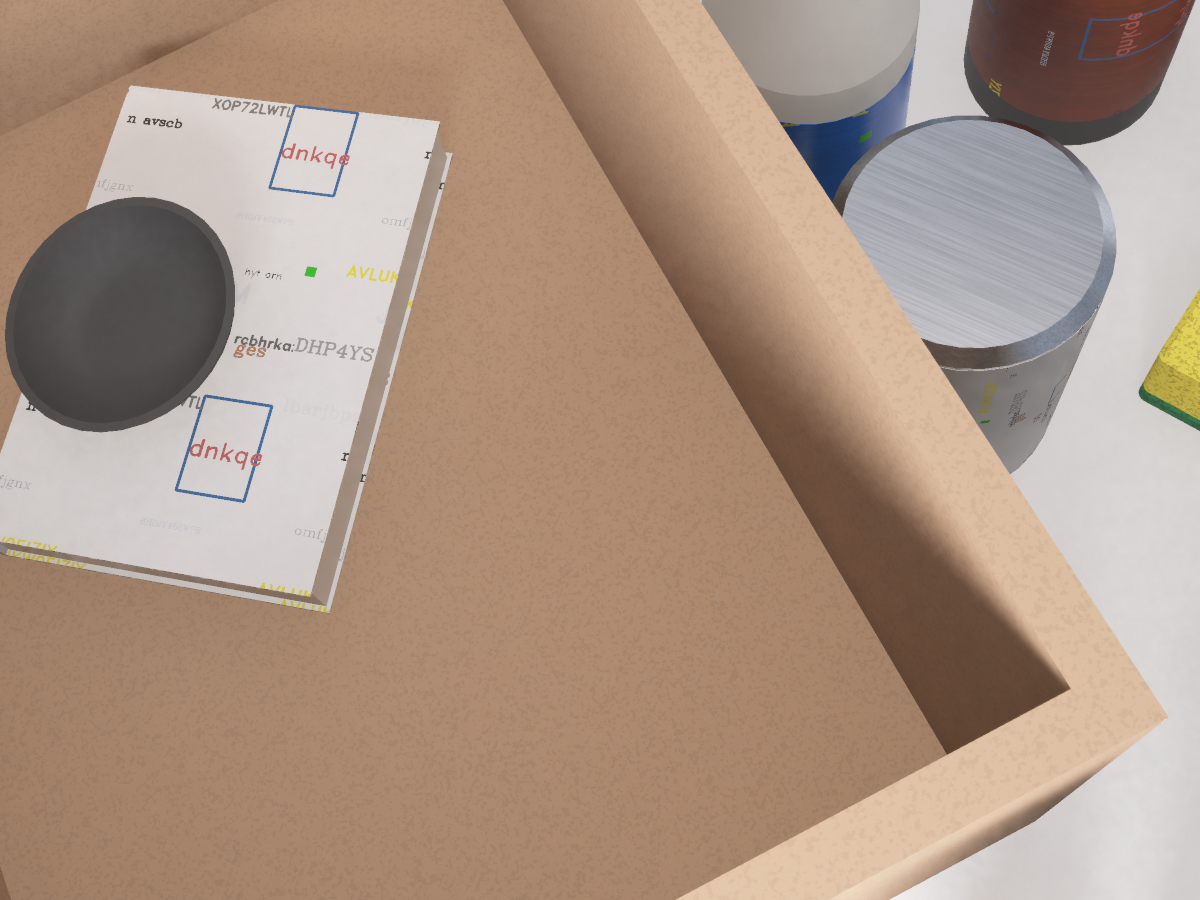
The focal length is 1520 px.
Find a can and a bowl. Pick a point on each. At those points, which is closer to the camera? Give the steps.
Can: pixel (988, 260), depth ≈ 38.7 cm
Bowl: pixel (120, 314), depth ≈ 50.4 cm
Comparison: 38.7 < 50.4
Closer to the camera: can
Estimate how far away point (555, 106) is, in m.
0.54
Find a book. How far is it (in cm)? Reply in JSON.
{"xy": [284, 367], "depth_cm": 49.6}
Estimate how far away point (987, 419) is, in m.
0.41
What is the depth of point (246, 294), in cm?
50.7
